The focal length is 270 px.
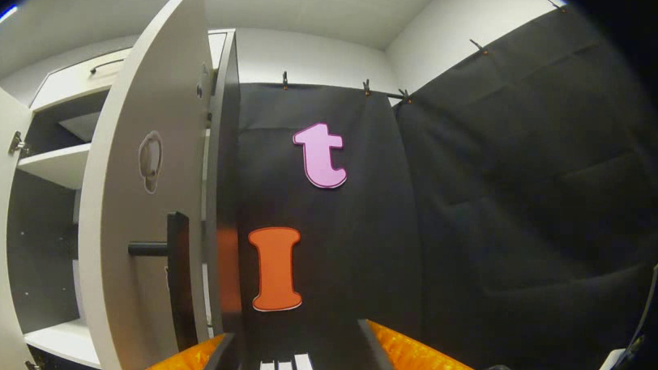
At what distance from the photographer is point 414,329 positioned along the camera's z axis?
853 mm

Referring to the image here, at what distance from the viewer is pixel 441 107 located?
1.011m

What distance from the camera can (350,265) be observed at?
0.887 meters

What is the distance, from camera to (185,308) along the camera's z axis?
12.6 cm

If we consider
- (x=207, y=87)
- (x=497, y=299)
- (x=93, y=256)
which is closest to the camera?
(x=93, y=256)

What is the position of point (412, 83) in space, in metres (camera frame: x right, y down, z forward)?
(0.657, -0.894, 1.799)

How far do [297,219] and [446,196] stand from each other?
1.895ft

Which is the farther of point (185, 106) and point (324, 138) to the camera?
point (324, 138)

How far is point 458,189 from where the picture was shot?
90.1cm

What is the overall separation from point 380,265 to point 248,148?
0.704m

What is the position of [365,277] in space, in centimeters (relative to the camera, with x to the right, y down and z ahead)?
(14.1, 37.6, 88.6)

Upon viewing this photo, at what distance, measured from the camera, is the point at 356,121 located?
1.124 metres

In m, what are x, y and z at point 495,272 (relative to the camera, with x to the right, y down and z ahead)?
(0.580, 0.299, 0.701)

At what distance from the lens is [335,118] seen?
3.608ft

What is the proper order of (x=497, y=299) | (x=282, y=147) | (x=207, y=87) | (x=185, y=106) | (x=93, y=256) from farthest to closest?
1. (x=282, y=147)
2. (x=497, y=299)
3. (x=207, y=87)
4. (x=185, y=106)
5. (x=93, y=256)

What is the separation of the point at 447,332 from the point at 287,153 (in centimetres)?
100.0

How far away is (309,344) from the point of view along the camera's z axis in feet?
2.475

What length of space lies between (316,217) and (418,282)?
0.505m

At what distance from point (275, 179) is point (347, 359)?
82.7 centimetres

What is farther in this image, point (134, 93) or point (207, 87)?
point (207, 87)

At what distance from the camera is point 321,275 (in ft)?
2.788

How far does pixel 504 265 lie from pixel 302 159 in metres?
0.845

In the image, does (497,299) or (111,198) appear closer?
(111,198)
